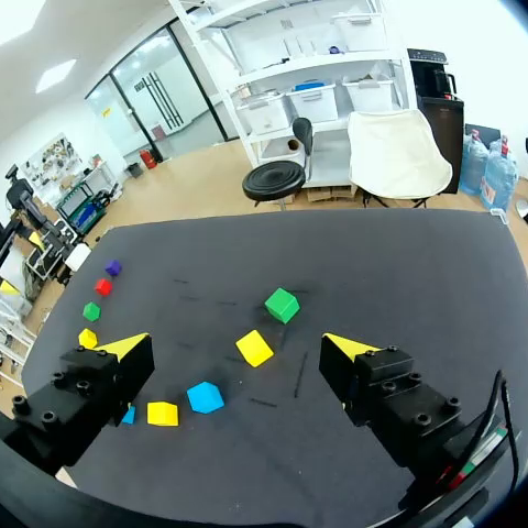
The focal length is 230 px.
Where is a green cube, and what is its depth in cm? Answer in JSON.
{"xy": [283, 305], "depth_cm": 28.3}
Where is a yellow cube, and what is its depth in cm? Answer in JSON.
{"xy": [253, 347], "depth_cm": 25.8}
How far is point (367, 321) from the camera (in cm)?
24.9
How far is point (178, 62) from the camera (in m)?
2.551
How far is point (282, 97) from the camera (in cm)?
110.9
